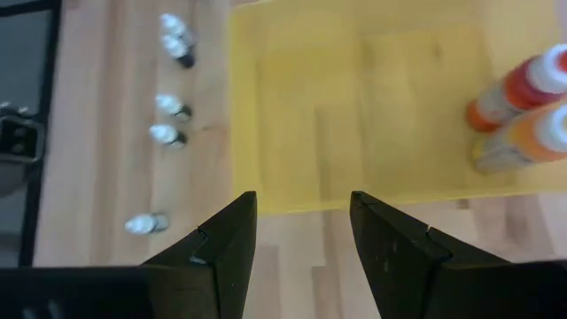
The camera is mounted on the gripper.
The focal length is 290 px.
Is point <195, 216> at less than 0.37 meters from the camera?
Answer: yes
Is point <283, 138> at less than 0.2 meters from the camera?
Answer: no
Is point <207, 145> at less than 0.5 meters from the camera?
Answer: yes
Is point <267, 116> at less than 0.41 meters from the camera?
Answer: yes
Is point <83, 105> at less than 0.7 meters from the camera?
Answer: yes
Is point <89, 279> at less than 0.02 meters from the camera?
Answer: no
